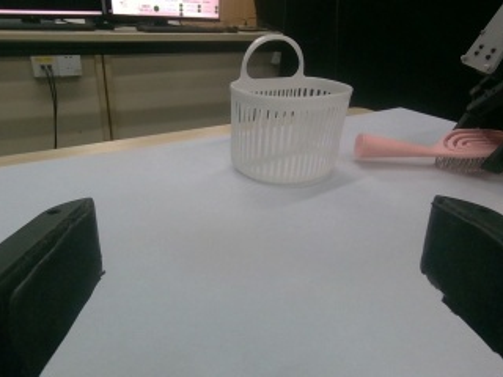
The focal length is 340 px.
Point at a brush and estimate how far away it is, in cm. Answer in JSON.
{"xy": [461, 151], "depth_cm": 40.3}
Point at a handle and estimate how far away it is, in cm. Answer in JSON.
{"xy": [275, 36], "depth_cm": 36.8}
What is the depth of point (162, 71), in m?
1.533
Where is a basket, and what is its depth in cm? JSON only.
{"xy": [288, 109], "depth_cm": 31.6}
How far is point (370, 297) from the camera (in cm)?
22.4
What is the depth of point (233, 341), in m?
0.190
